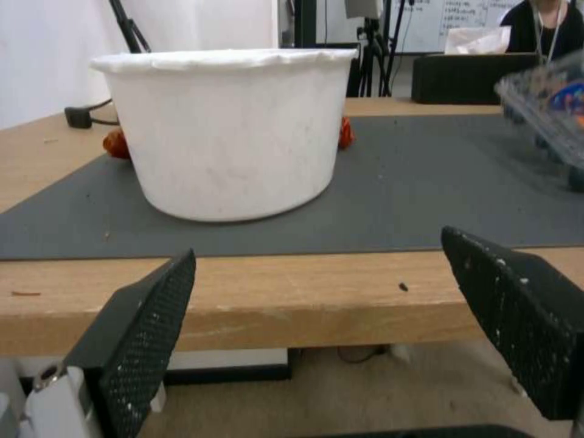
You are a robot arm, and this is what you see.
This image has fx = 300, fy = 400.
Estimate how far from the lens point (309, 339) is.
Answer:
6.8 inches
Between point (430, 393) and point (272, 83), which is nearer the lens?
Answer:
Point (272, 83)
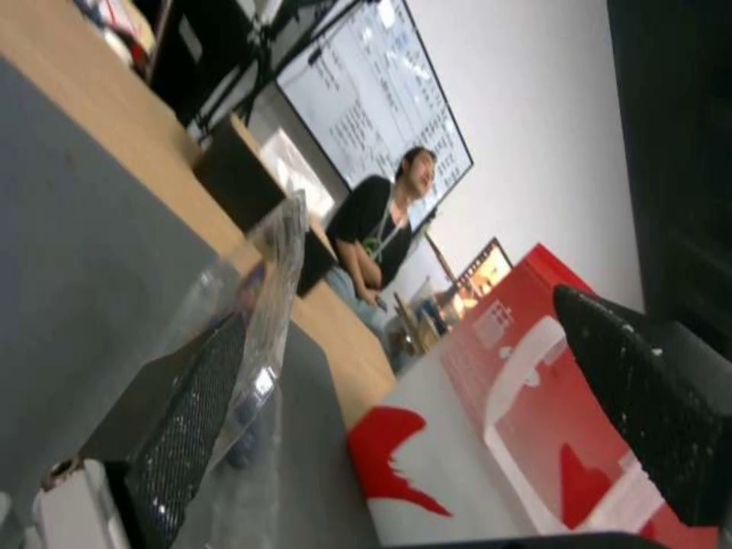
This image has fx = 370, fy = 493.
Estimate how far from the lens point (653, 266) is.
Answer:
154.3 inches
Between point (460, 198) and point (206, 244), which is nearer the lens?
Answer:
Point (206, 244)
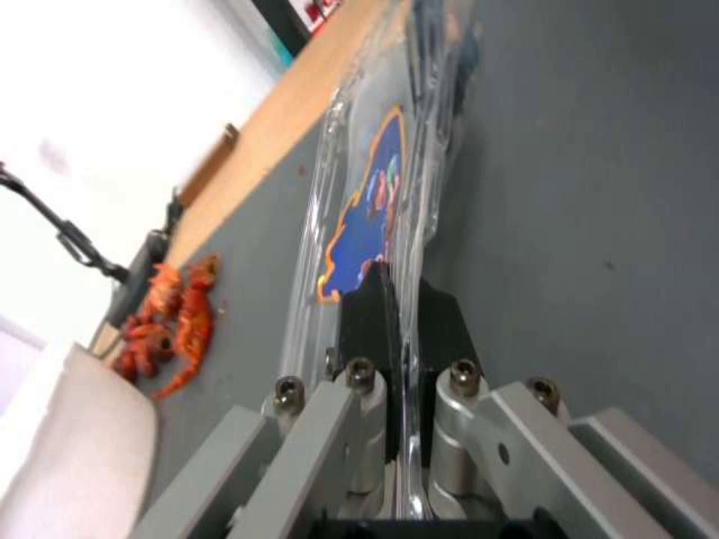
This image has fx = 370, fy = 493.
Estimate how far from the lens point (186, 494) is.
Answer:
2.5 inches
Between point (580, 122) and point (624, 305), which is nearer the lens?
Answer:
Point (624, 305)
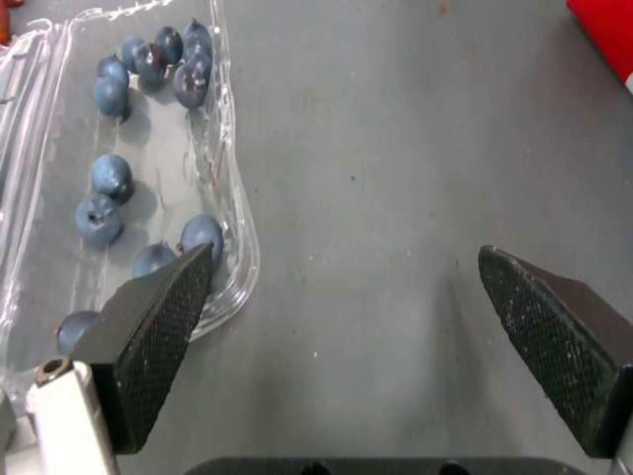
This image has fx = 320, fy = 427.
Estimate how far from the lens point (431, 150) is.
Answer:
6.8 inches
Between point (471, 128) and point (454, 311), which is nearer the lens?
Answer:
Point (454, 311)
